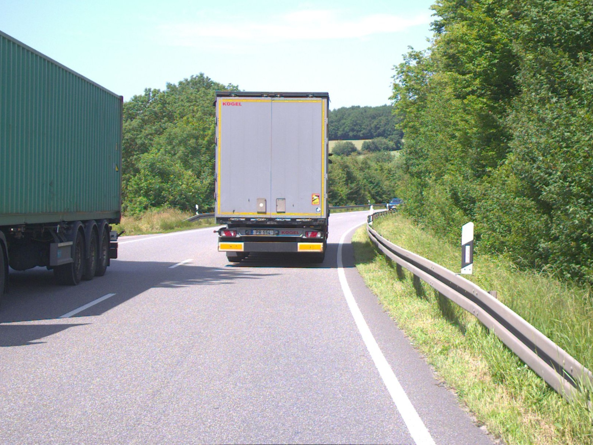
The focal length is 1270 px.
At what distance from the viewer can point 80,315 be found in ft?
54.9

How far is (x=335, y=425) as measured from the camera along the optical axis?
8.76m

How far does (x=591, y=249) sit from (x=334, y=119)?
38.2 ft

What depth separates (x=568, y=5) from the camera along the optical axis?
60.5 ft

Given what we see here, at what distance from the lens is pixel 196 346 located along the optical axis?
1335 cm

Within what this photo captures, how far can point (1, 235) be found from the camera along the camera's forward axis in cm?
1726

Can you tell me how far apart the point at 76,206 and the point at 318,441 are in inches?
543

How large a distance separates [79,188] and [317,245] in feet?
25.5

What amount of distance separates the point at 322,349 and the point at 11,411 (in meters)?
4.63

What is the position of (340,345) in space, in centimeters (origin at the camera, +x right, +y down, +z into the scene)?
(47, 131, 1365)

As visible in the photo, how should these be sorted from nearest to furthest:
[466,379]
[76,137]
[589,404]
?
1. [589,404]
2. [466,379]
3. [76,137]

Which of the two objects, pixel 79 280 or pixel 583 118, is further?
pixel 79 280

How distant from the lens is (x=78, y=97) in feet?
69.4

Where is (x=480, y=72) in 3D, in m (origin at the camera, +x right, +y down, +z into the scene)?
(5.29, -4.28, 36.46)

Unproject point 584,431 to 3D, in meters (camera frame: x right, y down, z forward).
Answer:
(1.64, 1.18, 7.24)

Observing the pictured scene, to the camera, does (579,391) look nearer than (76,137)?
Yes

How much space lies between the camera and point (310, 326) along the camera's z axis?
611 inches

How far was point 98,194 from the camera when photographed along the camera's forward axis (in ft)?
75.8

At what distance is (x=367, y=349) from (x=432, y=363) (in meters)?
1.33

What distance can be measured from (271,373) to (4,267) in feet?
20.7

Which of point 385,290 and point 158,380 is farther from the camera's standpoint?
point 385,290

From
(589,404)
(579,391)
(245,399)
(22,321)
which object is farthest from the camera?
(22,321)

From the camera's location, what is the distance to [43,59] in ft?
61.0
